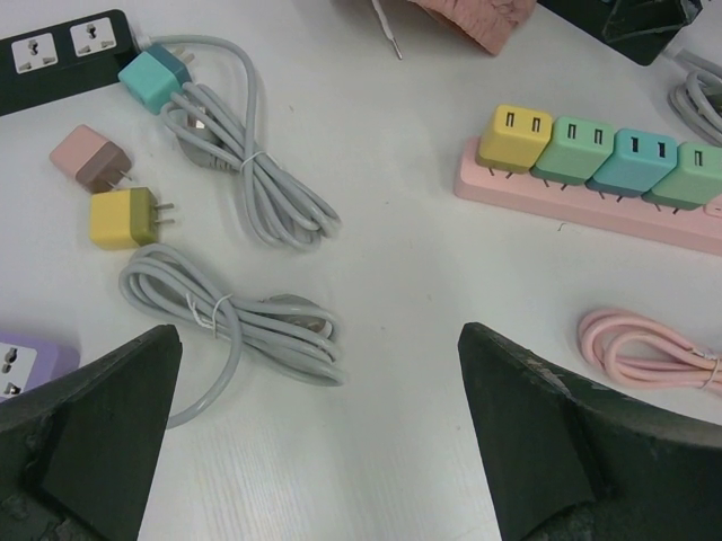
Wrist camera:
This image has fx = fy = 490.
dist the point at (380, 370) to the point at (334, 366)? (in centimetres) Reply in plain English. 3.9 cm or so.
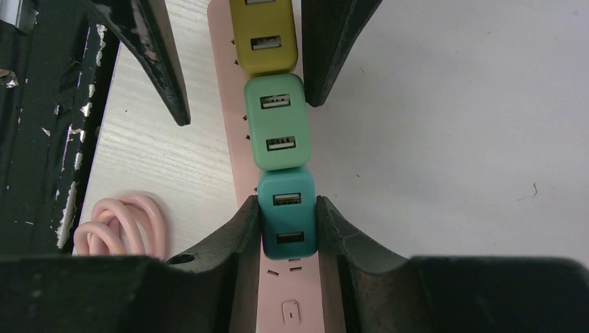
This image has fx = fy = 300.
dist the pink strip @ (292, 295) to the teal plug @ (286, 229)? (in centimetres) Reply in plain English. 7.6 cm or so.
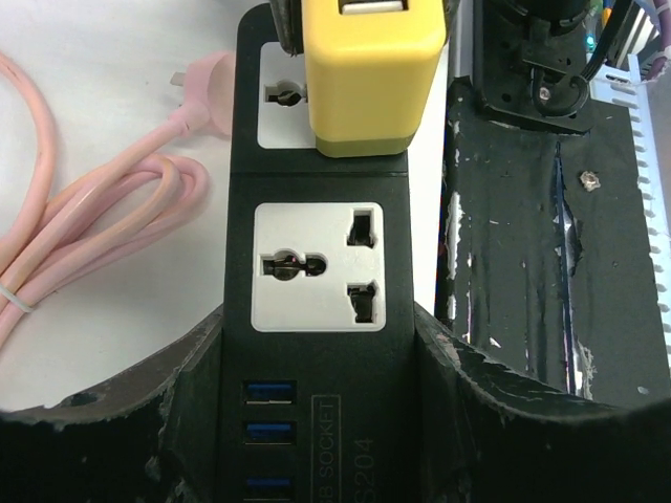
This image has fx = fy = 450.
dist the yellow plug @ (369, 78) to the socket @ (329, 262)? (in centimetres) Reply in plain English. 4.7 cm or so.
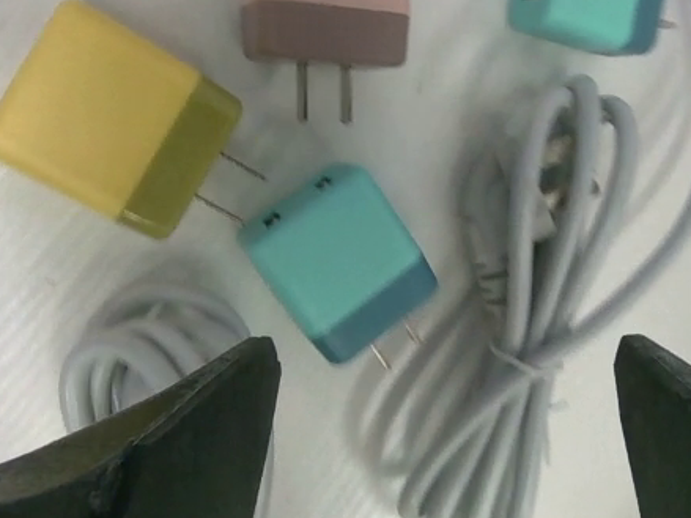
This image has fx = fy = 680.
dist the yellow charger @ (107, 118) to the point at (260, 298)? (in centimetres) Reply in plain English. 7.1 cm or so.
